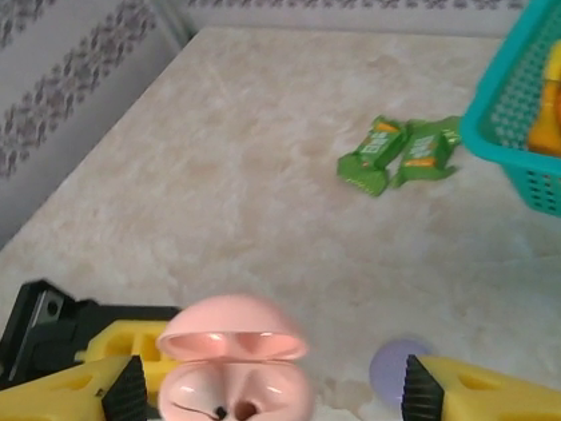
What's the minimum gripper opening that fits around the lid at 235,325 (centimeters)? 2.0 cm or so.
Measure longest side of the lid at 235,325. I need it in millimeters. It measures roughly 42 mm.
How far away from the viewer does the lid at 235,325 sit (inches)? Roughly 6.3 in from the viewpoint.
